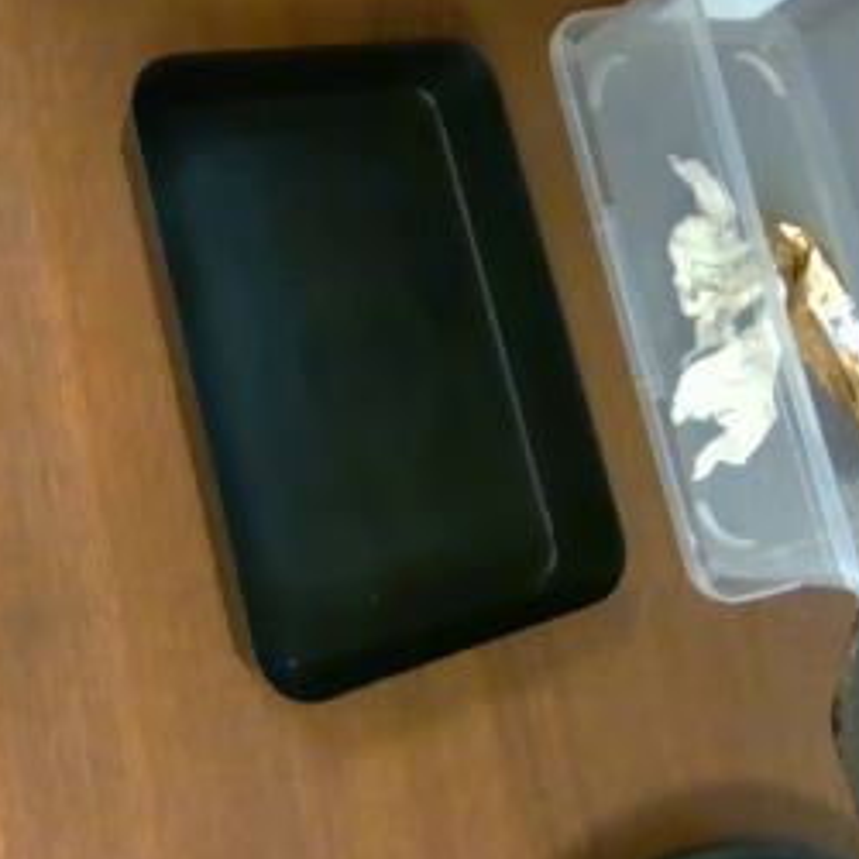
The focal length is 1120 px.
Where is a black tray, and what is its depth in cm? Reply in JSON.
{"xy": [379, 383], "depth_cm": 52.5}
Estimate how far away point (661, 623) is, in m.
0.559
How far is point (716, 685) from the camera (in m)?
0.564
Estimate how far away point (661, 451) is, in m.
0.579
